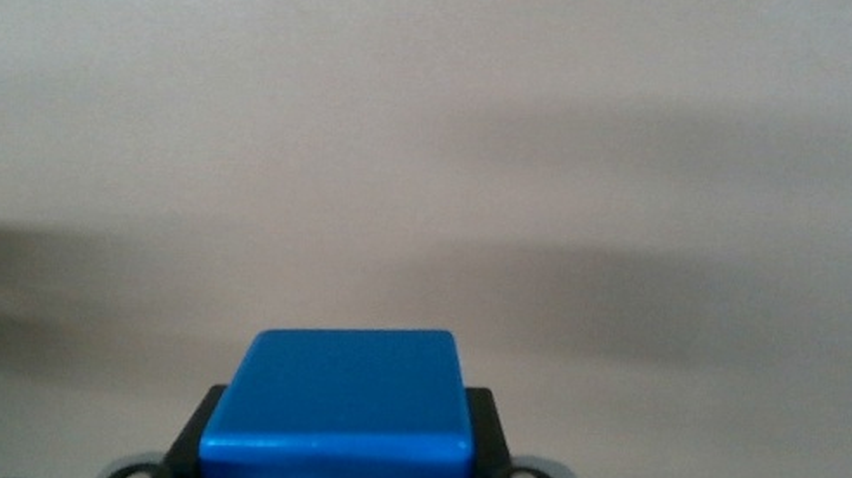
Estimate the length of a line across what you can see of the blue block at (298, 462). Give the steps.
Actual span ≈ 5.0 cm
Endpoints: (201, 462), (471, 462)
Span in the image = 471 - 201 = 270 px
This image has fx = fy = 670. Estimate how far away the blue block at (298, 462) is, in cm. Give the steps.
Distance from the camera = focal length * actual span / span in the image = 670 * 5.0 / 270 = 12.4 cm
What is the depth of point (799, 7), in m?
0.30
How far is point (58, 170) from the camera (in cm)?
35.3
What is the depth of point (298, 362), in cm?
15.1
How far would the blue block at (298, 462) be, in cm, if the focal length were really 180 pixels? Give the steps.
Distance from the camera = focal length * actual span / span in the image = 180 * 5.0 / 270 = 3.3 cm
